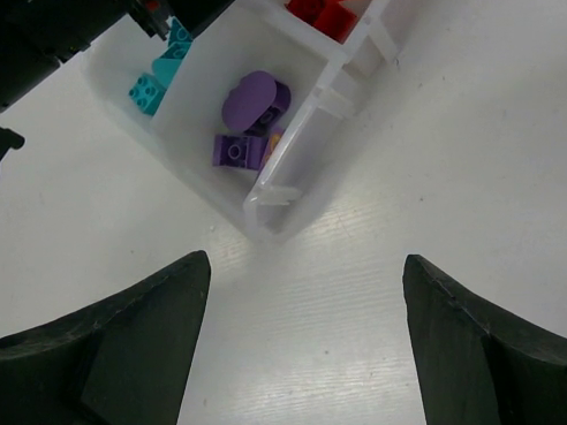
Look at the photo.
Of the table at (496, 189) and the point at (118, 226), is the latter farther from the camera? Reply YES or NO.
YES.
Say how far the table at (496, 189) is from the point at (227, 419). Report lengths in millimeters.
335mm.
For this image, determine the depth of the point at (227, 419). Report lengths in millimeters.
455mm.
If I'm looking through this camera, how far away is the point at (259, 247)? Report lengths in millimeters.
446mm.
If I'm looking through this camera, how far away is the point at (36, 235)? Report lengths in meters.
0.586m.
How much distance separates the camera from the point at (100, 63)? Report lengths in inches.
17.9in.
